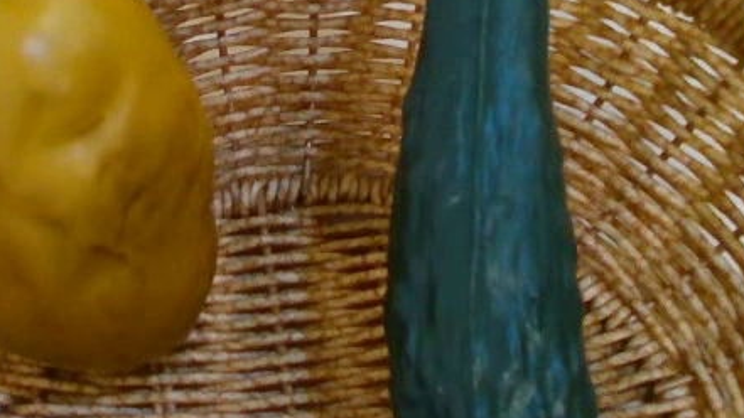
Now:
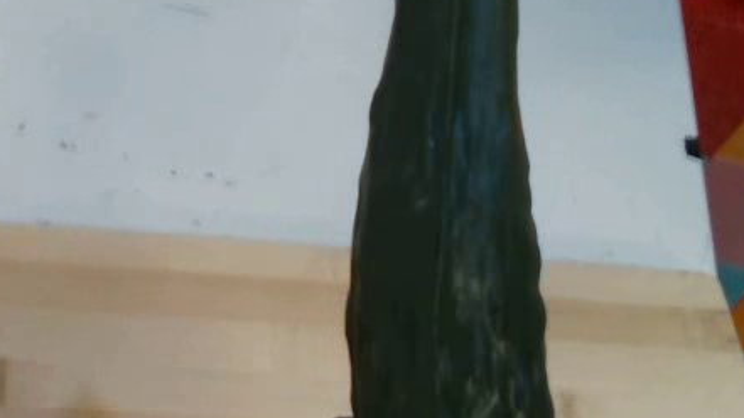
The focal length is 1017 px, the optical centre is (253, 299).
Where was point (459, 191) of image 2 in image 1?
moved
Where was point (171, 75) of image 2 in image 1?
out of view
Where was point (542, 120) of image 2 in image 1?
out of view
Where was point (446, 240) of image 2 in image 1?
moved
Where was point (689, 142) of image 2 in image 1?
out of view
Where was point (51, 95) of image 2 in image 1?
out of view
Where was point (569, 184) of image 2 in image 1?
out of view
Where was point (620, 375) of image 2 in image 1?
out of view
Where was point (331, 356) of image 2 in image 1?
out of view
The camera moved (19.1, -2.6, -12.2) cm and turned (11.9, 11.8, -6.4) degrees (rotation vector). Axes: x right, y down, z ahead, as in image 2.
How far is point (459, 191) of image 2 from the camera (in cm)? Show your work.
Same point in image 1: it moved, so can't triangulate
Estimated depth ≈ 15.1 cm
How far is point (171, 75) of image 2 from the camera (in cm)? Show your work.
Same point in image 1: out of view, so can't triangulate
Estimated depth ≈ 54.1 cm
